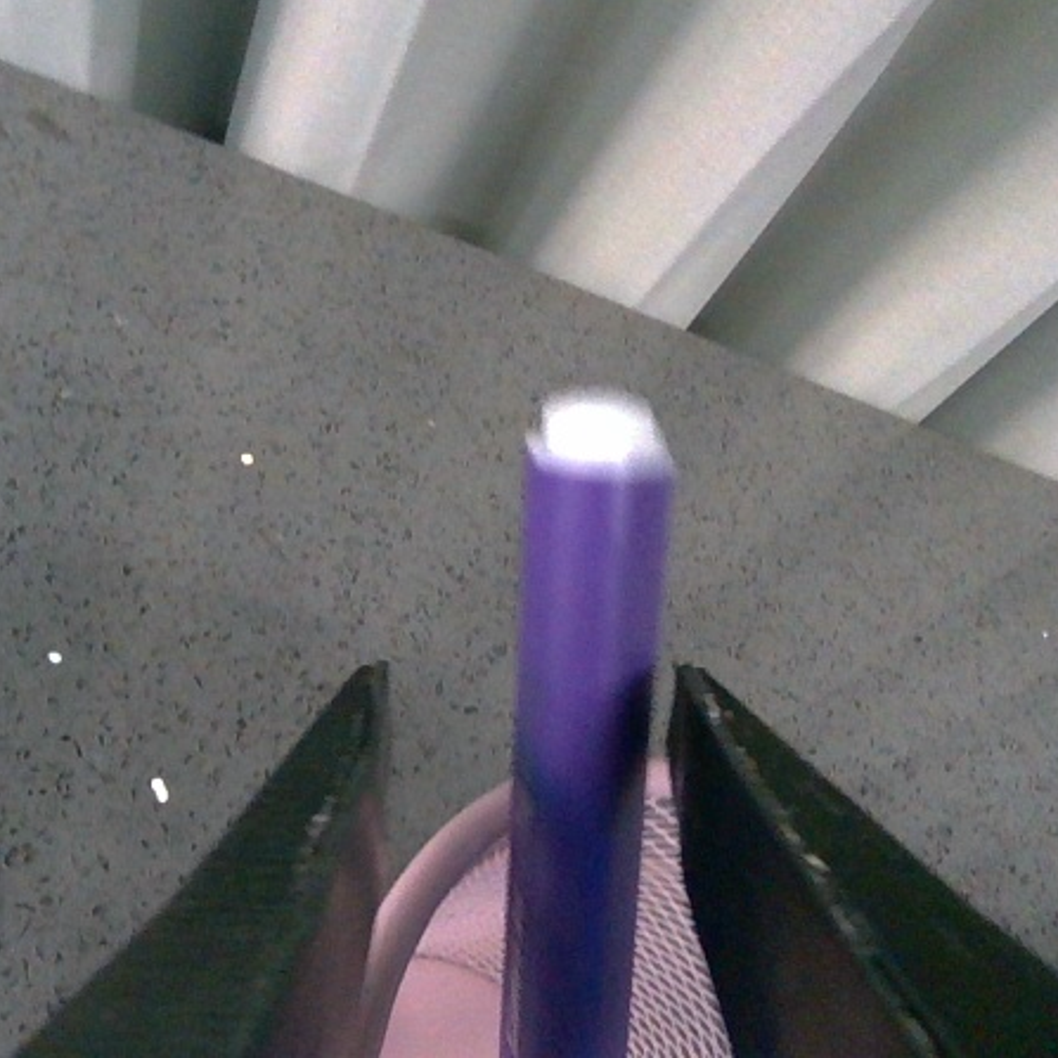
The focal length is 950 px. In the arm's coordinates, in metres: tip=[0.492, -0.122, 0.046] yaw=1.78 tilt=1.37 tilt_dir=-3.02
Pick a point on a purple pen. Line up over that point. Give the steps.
Purple pen: pixel (602, 476)
Going straight down, the gripper lands at: (517, 702)
Gap right in the picture ≈ -0.004 m
Gap up in the picture ≈ 0.006 m
Picture right, in the arm's axes = (cos(yaw), sin(yaw)) = (cos(1.78), sin(1.78)) = (-0.208, 0.978)
Picture up, in the arm's axes = (-sin(yaw), cos(yaw)) = (-0.978, -0.208)
Move = gap right · picture right + gap up · picture up = -0.004 · (-0.208, 0.978) + 0.006 · (-0.978, -0.208) = (-0.005, -0.005) m
Target = tip + move = (0.492, -0.122) + (-0.005, -0.005) = (0.487, -0.127) m
Distance to move = √((-0.005)² + (-0.005)²) = 0.007 m
Lined up before moving (within 0.02 m)? 0.007 < 0.02, so yes
